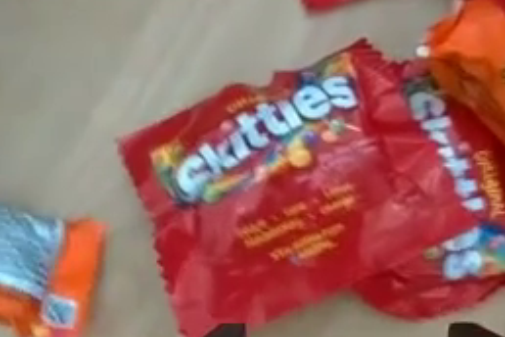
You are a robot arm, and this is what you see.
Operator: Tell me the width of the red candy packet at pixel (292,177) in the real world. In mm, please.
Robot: 80 millimetres
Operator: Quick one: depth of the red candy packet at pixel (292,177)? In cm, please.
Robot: 17.2 centimetres
